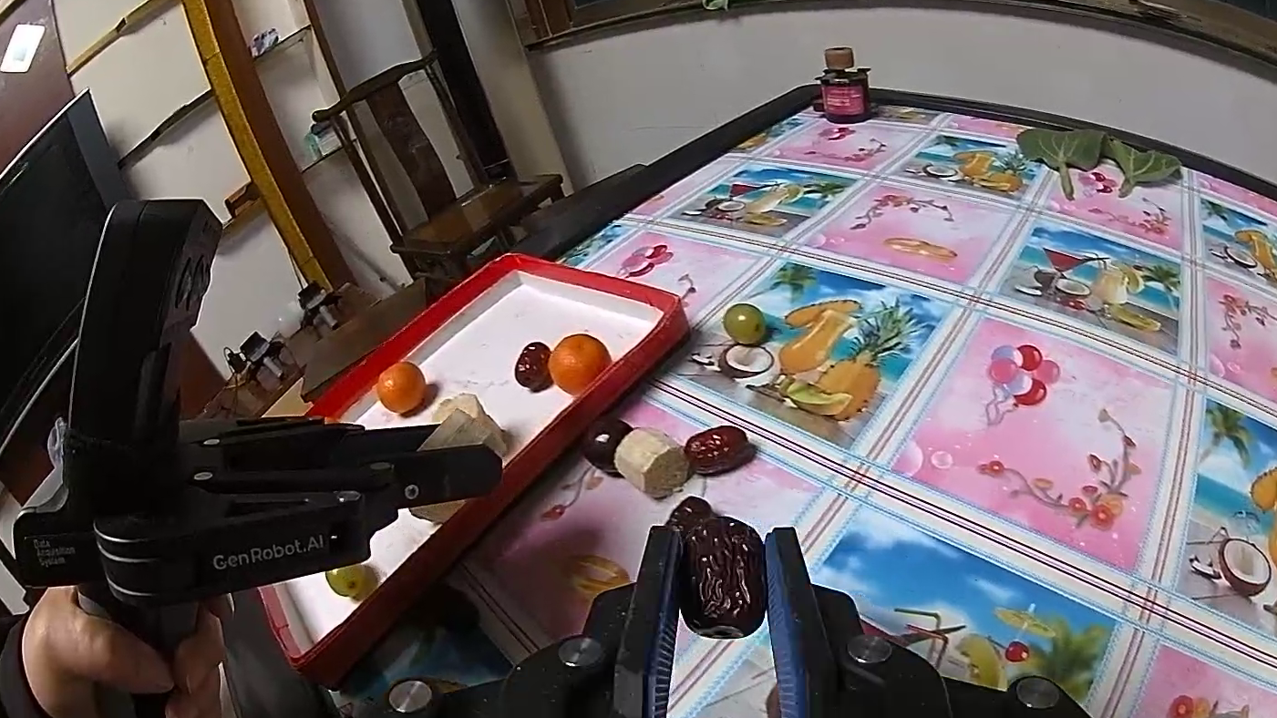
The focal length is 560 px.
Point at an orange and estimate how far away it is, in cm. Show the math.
Location: (578, 359)
Endpoints: (555, 382), (597, 340)
Size in pixels = √((597 - 555)² + (382 - 340)²) = 59 px
Real size ≈ 3.4 cm
Distance from the camera = focal length · real size / size in pixels = 560 · 3.4 / 59 = 32.3 cm
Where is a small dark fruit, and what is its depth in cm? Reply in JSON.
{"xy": [599, 449], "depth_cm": 27.1}
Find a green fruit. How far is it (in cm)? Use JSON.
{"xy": [746, 322], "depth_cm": 32.3}
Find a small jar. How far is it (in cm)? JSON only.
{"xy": [841, 83], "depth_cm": 56.2}
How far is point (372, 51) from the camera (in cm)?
139.2
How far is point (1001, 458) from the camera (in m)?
0.24
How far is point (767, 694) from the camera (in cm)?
18.6
